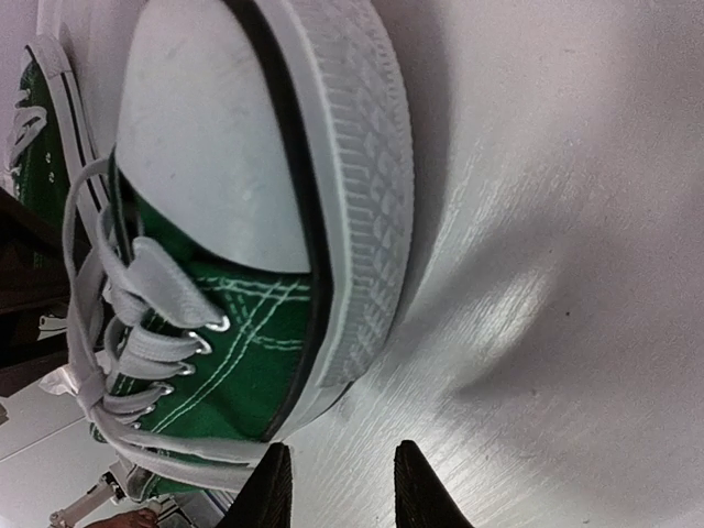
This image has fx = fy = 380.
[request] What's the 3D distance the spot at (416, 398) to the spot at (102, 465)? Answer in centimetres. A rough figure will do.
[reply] Straight line: 204 cm.
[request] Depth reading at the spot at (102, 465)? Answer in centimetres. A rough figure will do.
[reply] Close to 143 cm.
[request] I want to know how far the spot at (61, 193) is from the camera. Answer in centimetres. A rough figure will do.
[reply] I'd say 21 cm.
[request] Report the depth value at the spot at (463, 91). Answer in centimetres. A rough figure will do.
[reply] It's about 7 cm away.
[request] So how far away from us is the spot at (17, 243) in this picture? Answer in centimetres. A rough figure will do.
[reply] That's 14 cm.
